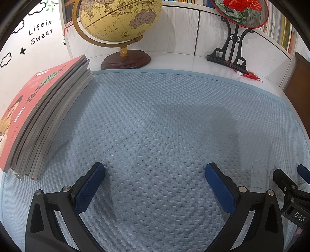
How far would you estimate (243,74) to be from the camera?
0.863ft

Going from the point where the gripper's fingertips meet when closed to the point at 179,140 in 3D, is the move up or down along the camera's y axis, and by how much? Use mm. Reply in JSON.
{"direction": "up", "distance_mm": 23}

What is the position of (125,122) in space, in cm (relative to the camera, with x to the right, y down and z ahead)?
(-3.4, -0.8, 13.9)

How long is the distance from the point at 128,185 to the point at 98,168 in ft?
0.100

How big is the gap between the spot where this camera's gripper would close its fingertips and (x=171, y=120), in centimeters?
5.0

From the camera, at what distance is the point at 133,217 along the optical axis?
0.080m

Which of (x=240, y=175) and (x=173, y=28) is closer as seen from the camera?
(x=240, y=175)

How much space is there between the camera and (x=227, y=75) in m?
0.250

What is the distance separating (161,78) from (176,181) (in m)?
0.170

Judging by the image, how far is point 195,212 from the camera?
0.268 ft

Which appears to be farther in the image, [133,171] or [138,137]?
[138,137]

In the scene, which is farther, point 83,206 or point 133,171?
point 133,171

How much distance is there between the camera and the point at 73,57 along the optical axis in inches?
13.64

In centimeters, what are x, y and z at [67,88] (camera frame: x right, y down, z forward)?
(-13.3, -6.2, 14.1)

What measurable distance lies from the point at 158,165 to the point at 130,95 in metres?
0.109

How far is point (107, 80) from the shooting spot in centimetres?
19.8

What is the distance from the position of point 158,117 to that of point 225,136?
0.086 meters

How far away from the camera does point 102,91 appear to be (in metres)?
0.177

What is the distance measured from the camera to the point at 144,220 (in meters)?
0.079

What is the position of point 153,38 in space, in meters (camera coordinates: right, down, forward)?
(-0.001, -0.288, 0.297)

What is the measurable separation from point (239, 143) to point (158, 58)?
29.1 cm

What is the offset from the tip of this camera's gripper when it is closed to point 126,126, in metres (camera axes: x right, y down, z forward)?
(-0.032, -0.038, 0.005)

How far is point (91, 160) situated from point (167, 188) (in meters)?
0.082

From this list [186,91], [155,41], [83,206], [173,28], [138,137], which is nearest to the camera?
[83,206]

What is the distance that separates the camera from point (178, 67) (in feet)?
0.841

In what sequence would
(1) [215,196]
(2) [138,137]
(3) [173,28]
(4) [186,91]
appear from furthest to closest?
(3) [173,28], (4) [186,91], (2) [138,137], (1) [215,196]

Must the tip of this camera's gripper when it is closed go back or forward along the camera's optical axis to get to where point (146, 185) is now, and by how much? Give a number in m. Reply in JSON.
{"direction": "back", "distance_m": 0.033}
